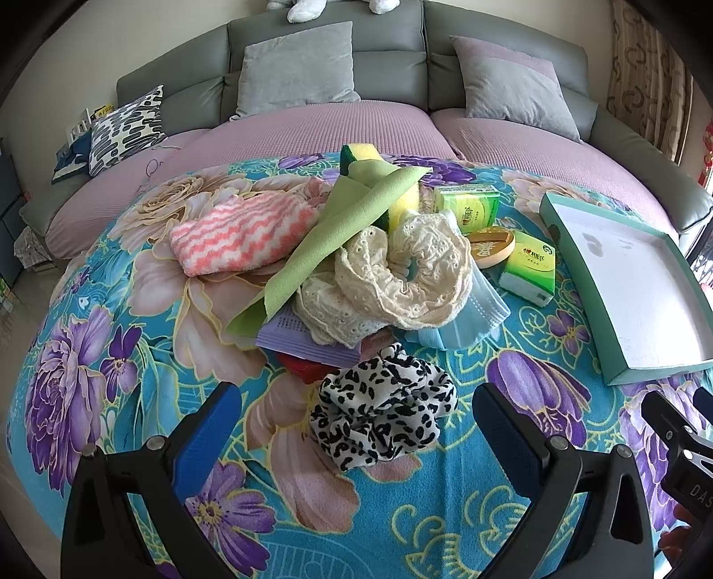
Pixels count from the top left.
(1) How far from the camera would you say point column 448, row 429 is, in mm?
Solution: Approximately 143 mm.
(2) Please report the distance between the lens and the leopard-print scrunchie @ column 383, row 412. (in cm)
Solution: Approximately 12.1 cm.
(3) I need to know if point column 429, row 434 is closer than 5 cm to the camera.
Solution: No.
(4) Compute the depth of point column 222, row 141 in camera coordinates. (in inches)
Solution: Approximately 19.9 in.
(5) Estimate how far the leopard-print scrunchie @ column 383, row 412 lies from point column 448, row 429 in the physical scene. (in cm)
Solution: Approximately 5.2 cm.
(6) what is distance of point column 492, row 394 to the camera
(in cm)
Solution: Approximately 9.2 cm.
